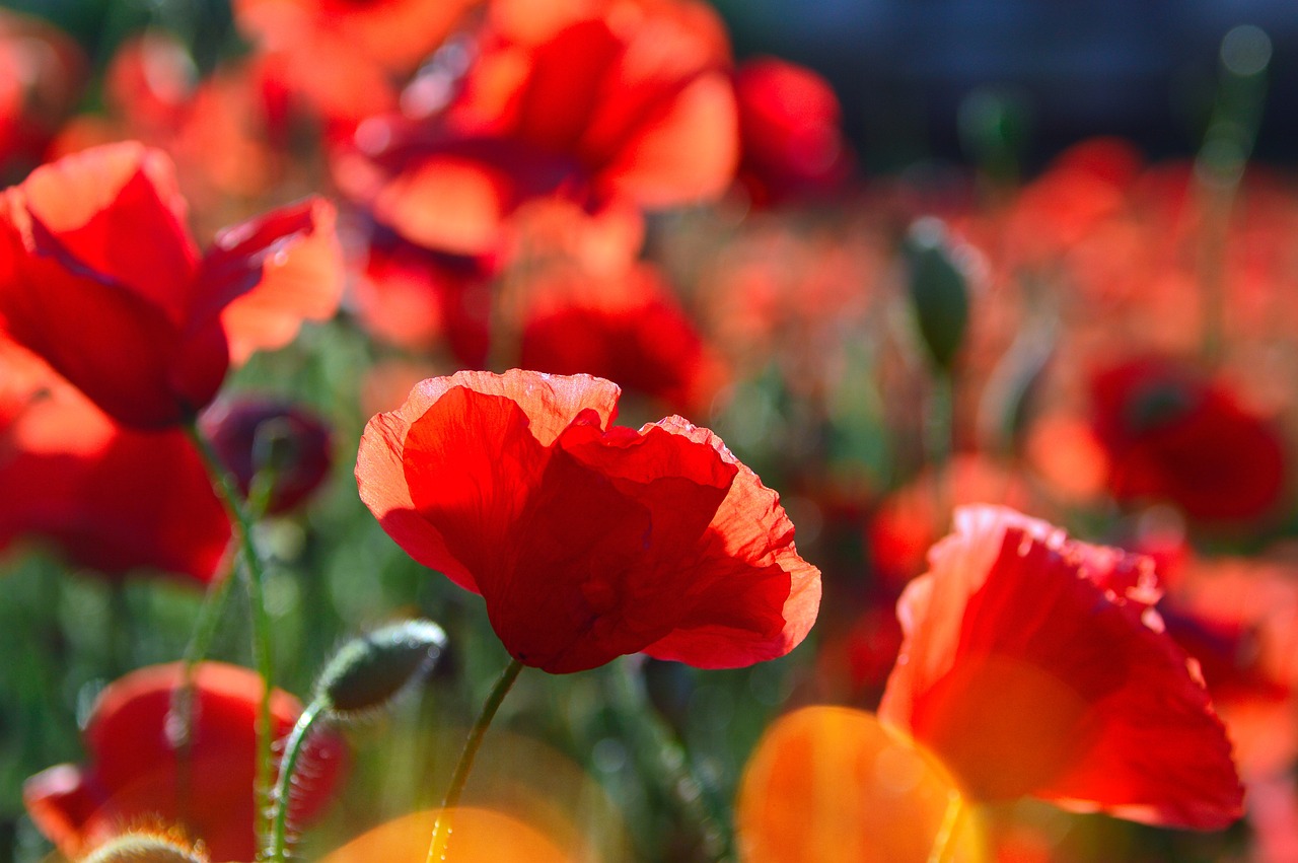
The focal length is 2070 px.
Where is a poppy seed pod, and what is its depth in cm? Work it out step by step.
Pixel: (379, 666)
Edges: (316, 700), (440, 630)
Apparent size = sqrt((440 - 316)^2 + (700 - 630)^2) = 142 px
Real size ≈ 1.8 cm
Depth = focal length * real size / apparent size = 2070 * 1.8 / 142 = 26.2 cm
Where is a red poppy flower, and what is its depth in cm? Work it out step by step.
Pixel: (589, 522)
Edges: (367, 432), (811, 616)
Apparent size = sqrt((811 - 367)^2 + (616 - 432)^2) = 481 px
Real size ≈ 5.7 cm
Depth = focal length * real size / apparent size = 2070 * 5.7 / 481 = 24.5 cm
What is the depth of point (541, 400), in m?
0.244
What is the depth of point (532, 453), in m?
0.244
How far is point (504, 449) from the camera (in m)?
0.243
